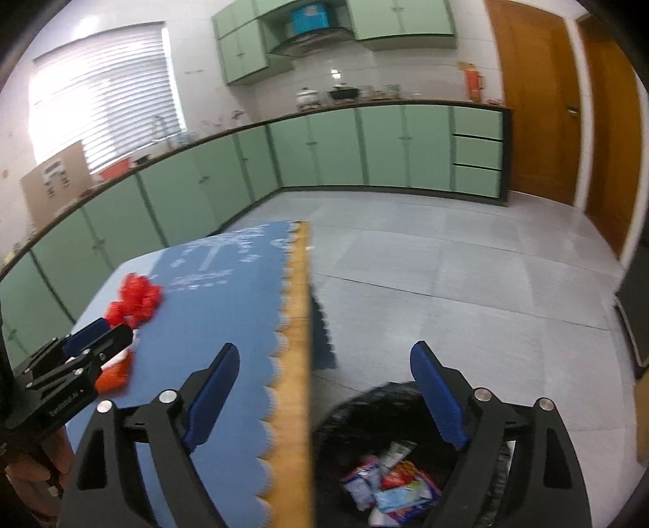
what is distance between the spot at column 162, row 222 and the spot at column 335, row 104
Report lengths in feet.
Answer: ~5.9 feet
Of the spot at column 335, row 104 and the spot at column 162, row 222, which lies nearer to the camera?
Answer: The spot at column 162, row 222 is closer.
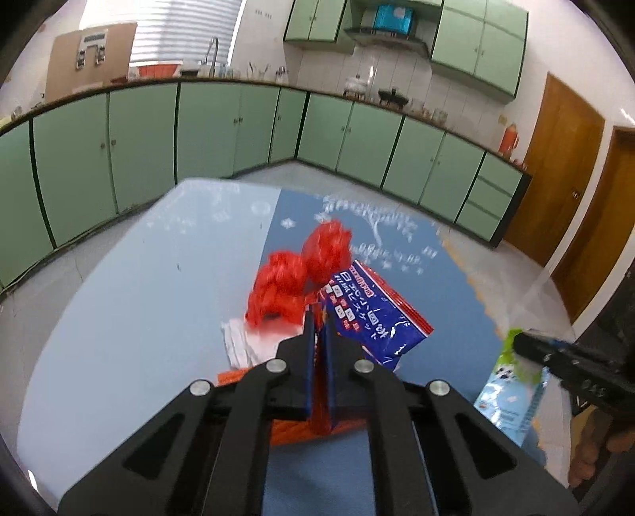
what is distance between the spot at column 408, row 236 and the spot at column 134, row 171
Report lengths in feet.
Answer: ~4.5 feet
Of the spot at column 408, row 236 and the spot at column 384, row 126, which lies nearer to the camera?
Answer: The spot at column 408, row 236 is closer.
